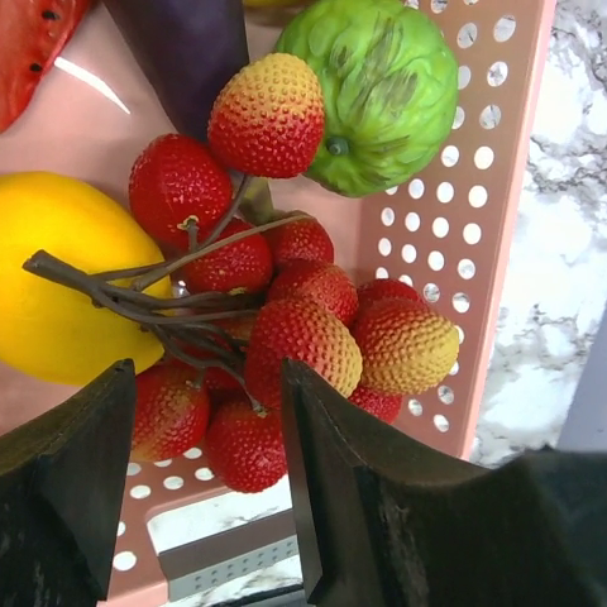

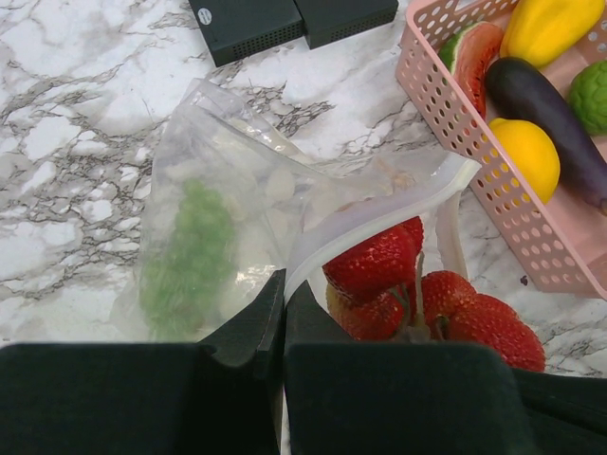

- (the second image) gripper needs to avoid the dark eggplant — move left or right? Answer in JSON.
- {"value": "left"}
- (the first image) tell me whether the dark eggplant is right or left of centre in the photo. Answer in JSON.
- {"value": "left"}
